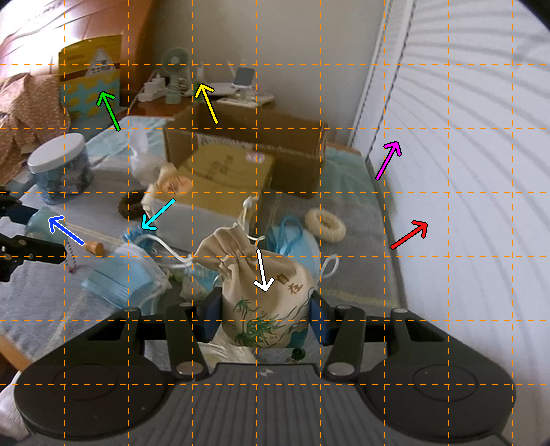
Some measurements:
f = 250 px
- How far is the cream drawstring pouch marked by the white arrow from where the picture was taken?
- approx. 0.125 meters
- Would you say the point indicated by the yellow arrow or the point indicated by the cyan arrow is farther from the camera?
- the point indicated by the yellow arrow
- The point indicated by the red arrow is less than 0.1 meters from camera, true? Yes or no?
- no
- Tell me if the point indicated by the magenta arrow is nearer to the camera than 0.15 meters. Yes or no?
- no
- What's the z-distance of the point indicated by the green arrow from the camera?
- approx. 0.681 meters
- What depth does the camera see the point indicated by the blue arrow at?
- approx. 0.159 meters
